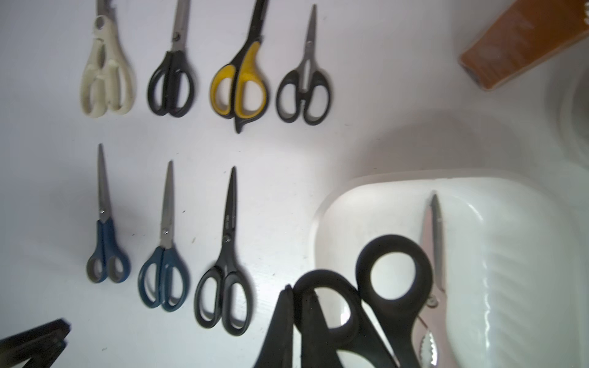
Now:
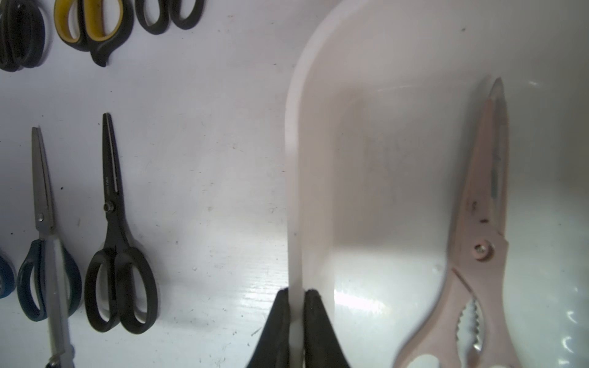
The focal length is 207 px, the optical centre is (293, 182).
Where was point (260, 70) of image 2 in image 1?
[363, 170]
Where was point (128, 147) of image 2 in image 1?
[247, 196]
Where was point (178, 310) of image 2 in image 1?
[265, 324]
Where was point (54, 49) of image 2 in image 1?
[197, 107]
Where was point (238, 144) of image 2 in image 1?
[336, 217]
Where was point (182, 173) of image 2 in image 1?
[288, 226]
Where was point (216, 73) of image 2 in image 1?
[328, 162]
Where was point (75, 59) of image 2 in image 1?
[213, 120]
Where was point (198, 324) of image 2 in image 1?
hidden
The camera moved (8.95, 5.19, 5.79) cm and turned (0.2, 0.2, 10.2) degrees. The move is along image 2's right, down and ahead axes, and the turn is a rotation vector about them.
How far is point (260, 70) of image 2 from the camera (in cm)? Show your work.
In image 1: (363, 170)
Lens distortion: small, but non-square pixels can throw off triangulation
Estimated depth: about 14.8 cm
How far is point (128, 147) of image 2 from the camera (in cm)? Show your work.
In image 1: (247, 196)
Lens distortion: small
Corrected for the turn = (247, 196) rotated by (-0.2, -0.2, -10.2) degrees = (250, 205)
Disparity in x = 250 - 128 = 122 px
Pixels from centre = 250 - 293 = -43 px
Depth = (focal length * move right - pixels from centre * move ahead) / disparity = (207 * 8.95 - (-43) * 5.79) / 122 = (1852.65 - (-248.97)) / 122 = 2101.62 / 122 = 17.2 cm
